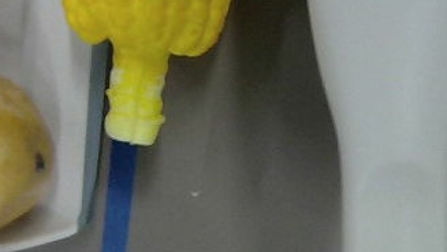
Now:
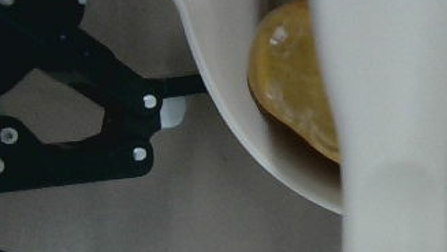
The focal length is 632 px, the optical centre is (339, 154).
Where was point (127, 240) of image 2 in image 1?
out of view
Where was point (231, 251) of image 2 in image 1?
out of view
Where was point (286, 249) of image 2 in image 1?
out of view
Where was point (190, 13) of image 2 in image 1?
out of view
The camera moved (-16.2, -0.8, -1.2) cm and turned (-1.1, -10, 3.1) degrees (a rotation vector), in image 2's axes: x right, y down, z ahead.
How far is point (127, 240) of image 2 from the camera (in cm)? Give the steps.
In image 1: out of view, so can't triangulate
Depth by eye ≈ 33.2 cm
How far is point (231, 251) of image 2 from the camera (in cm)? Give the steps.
In image 1: out of view, so can't triangulate
Depth by eye ≈ 31.7 cm
